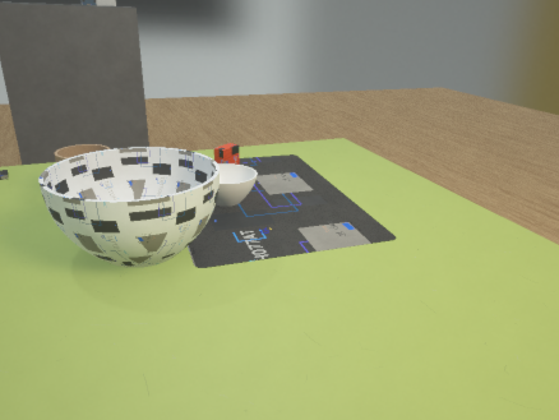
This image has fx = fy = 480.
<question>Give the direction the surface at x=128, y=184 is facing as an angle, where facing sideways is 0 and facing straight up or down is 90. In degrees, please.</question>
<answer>About 22°.</answer>
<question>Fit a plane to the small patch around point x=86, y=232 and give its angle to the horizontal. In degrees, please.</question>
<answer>About 72°.</answer>
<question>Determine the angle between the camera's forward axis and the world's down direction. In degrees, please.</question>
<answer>About 67°.</answer>
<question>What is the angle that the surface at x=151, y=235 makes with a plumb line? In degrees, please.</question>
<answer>About 20°.</answer>
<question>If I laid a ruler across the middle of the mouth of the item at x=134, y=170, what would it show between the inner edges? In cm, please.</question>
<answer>About 21.0 cm.</answer>
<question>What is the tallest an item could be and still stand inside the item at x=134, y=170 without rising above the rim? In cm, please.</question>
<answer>About 11.0 cm.</answer>
